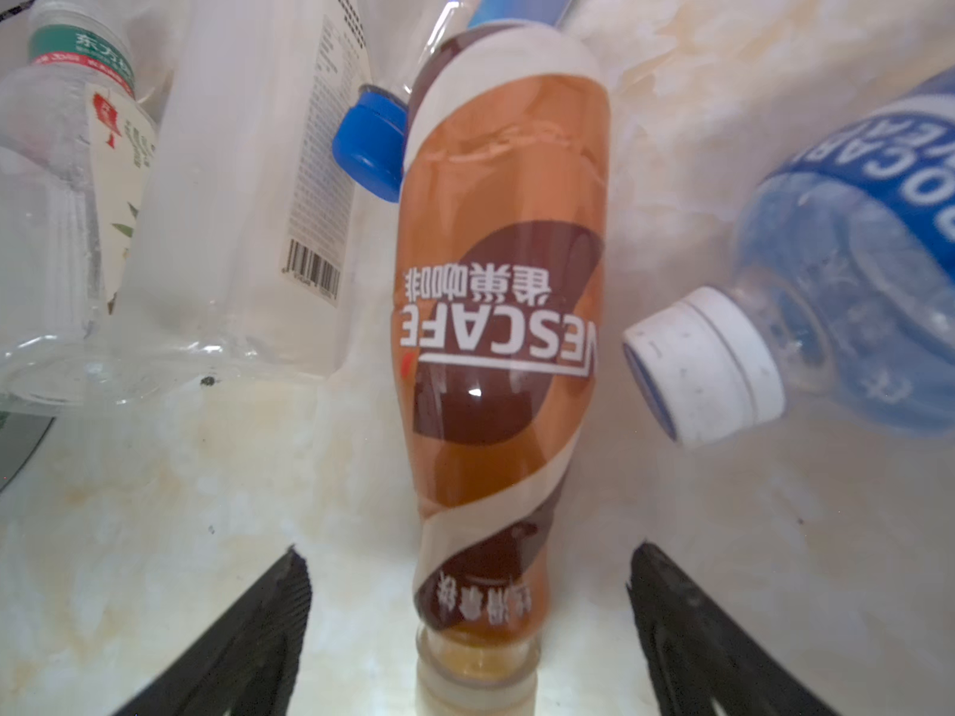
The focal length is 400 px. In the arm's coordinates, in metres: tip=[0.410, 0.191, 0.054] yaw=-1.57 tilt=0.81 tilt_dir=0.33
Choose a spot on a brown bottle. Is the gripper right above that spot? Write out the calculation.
Brown bottle: pixel (498, 289)
Going straight down, the gripper lands at: (463, 568)
Error right in the image: about 0.015 m
Error up in the image: about 0.056 m
Image right, in the arm's axes = (cos(yaw), sin(yaw)) = (cos(-1.57), sin(-1.57)) = (0.001, -1.000)
Image up, in the arm's axes = (-sin(yaw), cos(yaw)) = (1.000, 0.001)
Move = error right * image right + error up * image up = 0.015 * (0.001, -1.000) + 0.056 * (1.000, 0.001) = (0.056, -0.015) m
New position = tip + move = (0.410, 0.191) + (0.056, -0.015) = (0.466, 0.176) m
Distance to move = sqrt(0.056^2 + (-0.015)^2) = 0.058 m
Lined up (within 0.02 m)? 0.058 >= 0.02, so no
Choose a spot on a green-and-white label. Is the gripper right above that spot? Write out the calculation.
Green-and-white label: pixel (61, 43)
Going straight down, the gripper lands at: (463, 568)
Error right in the image: about -0.198 m
Error up in the image: about 0.204 m
Image right, in the arm's axes = (cos(yaw), sin(yaw)) = (cos(-1.57), sin(-1.57)) = (0.001, -1.000)
Image up, in the arm's axes = (-sin(yaw), cos(yaw)) = (1.000, 0.001)
Move = error right * image right + error up * image up = -0.198 * (0.001, -1.000) + 0.204 * (1.000, 0.001) = (0.204, 0.198) m
New position = tip + move = (0.410, 0.191) + (0.204, 0.198) = (0.614, 0.389) m
Distance to move = sqrt(0.204^2 + 0.198^2) = 0.284 m
Lined up (within 0.02 m)? 0.284 >= 0.02, so no
